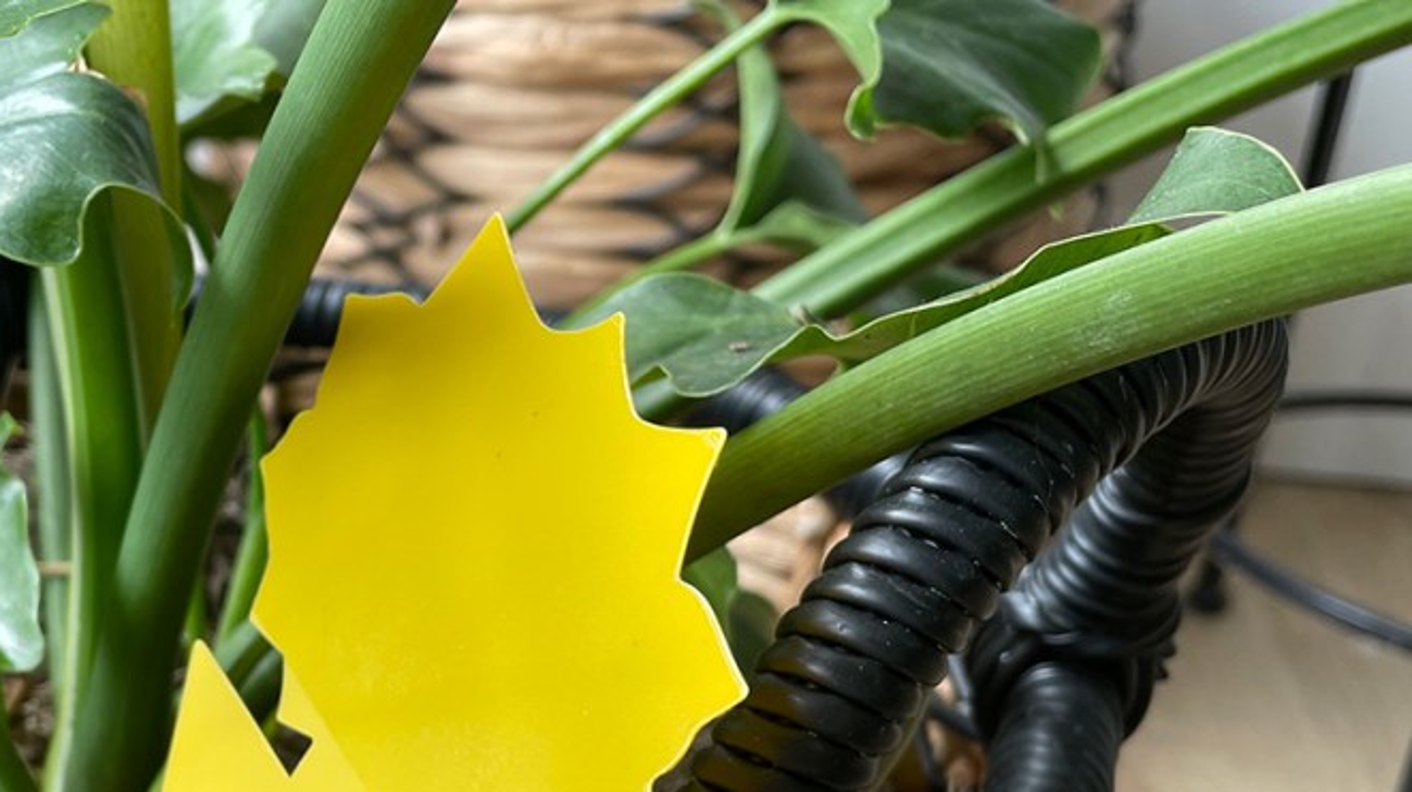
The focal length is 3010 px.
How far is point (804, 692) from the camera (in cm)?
45.6
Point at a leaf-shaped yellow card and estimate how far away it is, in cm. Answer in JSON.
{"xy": [426, 669], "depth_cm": 49.2}
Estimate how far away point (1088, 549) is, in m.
0.584
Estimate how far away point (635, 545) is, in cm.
47.2
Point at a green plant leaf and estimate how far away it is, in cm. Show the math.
Location: (765, 334)
Edges: (633, 366), (1291, 169)
Apparent size = √((1291 − 633)² + (366 − 169)²) = 687 px
Actual size ≈ 11.2 cm
Depth = focal length × actual size ÷ apparent size = 3010 × 11.2 ÷ 687 = 49.1 cm
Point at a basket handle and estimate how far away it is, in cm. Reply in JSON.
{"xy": [887, 682], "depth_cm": 45.3}
